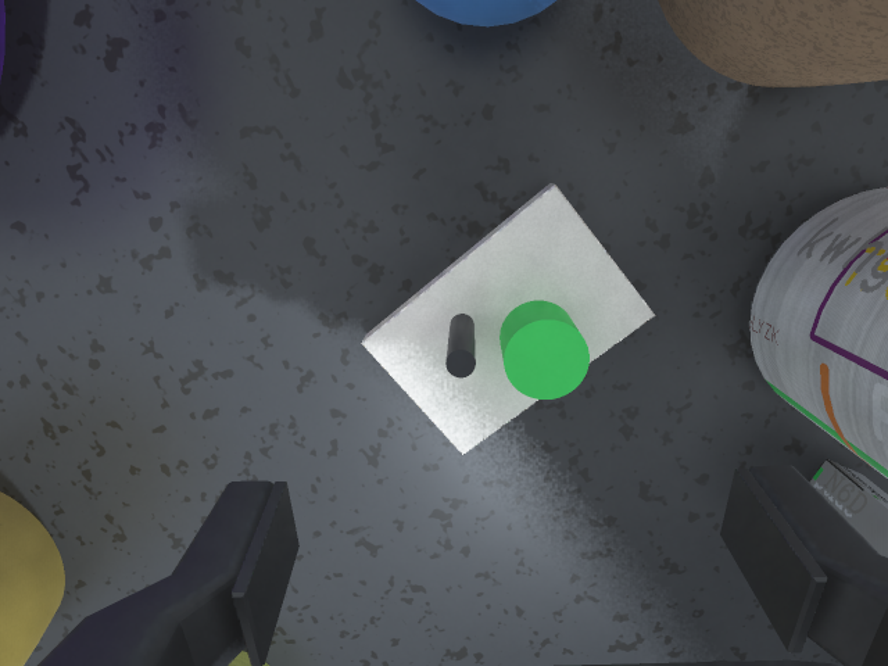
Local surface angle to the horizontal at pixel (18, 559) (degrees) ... 81
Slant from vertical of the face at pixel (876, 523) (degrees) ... 0
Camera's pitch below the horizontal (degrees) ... 73
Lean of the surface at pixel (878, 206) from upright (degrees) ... 0
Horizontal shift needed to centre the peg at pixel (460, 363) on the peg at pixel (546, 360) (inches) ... 1
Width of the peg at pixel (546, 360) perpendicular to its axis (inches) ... 1
